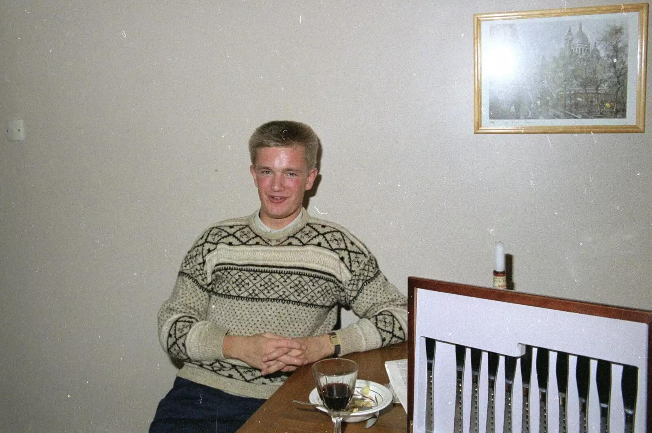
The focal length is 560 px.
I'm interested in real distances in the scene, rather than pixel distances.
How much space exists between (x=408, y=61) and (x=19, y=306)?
6.39ft

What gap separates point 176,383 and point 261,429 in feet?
2.48

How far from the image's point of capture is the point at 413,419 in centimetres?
94

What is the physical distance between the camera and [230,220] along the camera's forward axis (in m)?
1.81

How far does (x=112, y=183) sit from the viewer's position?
2260mm

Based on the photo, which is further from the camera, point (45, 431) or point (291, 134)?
point (45, 431)

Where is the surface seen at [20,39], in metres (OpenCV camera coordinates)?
(-1.25, -0.73, 2.31)

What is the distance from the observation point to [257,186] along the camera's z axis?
175 cm

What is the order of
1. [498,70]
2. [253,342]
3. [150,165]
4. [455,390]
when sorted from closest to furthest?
[455,390]
[253,342]
[498,70]
[150,165]

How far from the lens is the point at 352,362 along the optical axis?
3.30ft

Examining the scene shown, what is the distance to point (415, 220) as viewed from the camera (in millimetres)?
1920

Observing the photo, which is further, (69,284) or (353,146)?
(69,284)

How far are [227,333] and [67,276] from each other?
108 cm

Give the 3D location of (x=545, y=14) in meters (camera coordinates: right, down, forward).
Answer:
(0.66, -0.61, 1.71)

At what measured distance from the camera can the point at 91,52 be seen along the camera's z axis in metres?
2.23

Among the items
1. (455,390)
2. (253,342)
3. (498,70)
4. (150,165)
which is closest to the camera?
(455,390)

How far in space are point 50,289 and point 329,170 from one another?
1352 mm

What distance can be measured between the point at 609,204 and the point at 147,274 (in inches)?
66.3

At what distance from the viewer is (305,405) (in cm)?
112

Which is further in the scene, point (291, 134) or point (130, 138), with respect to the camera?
point (130, 138)

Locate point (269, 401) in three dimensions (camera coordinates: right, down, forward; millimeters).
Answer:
(-115, 375, 1148)

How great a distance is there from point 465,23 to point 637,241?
860mm

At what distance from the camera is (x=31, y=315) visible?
8.07 ft
